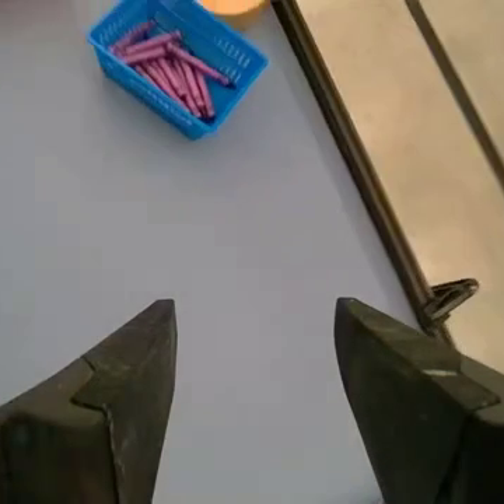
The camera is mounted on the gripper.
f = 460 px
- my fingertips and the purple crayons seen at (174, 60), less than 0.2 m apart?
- No
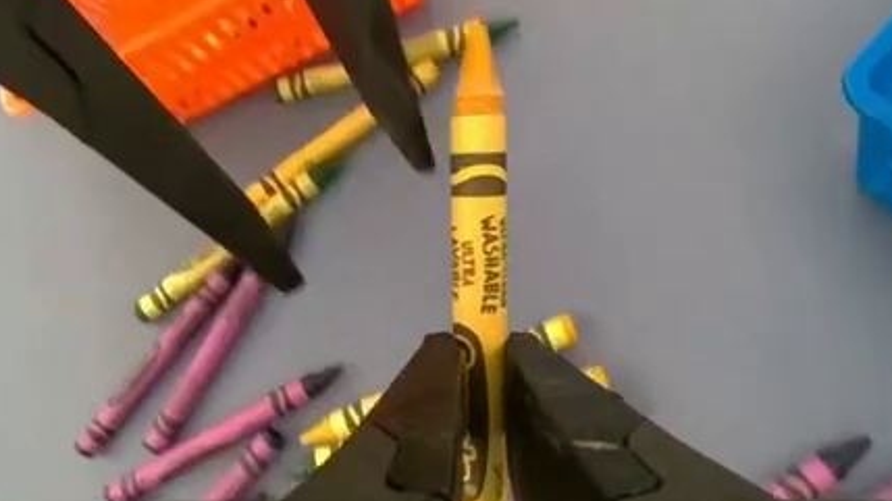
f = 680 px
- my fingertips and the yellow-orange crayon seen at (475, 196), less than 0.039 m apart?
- Yes
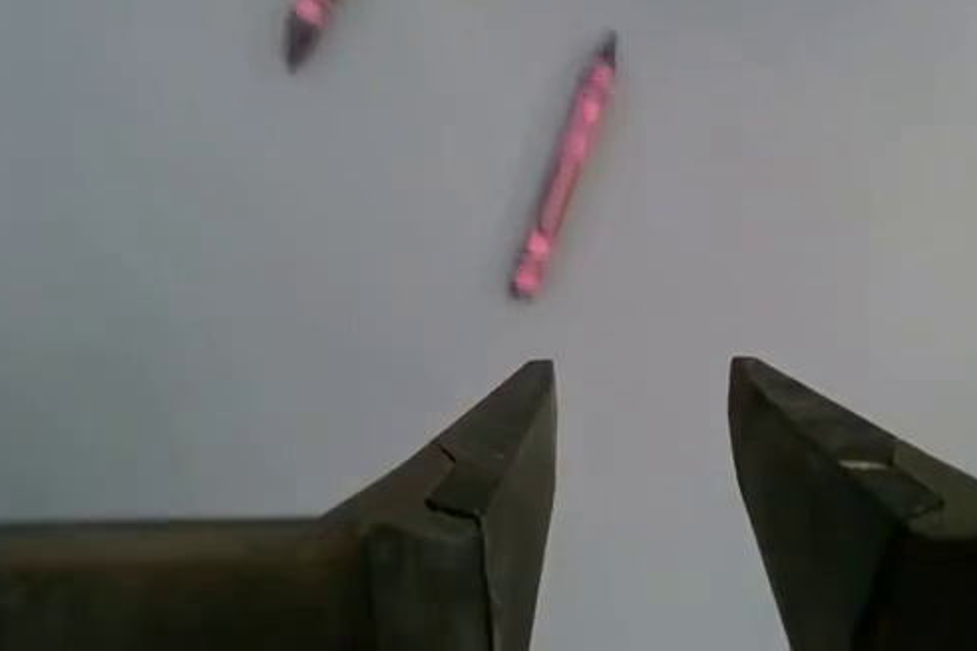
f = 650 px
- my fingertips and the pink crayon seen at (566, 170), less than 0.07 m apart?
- No
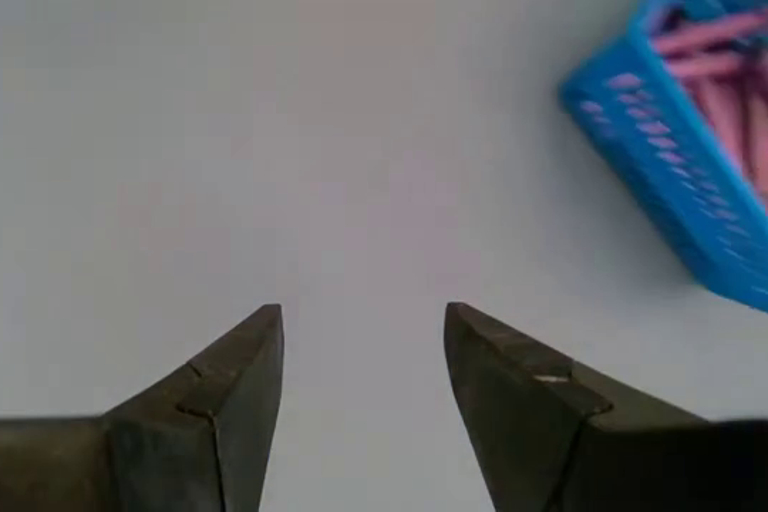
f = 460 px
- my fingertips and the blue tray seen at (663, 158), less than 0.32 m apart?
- Yes
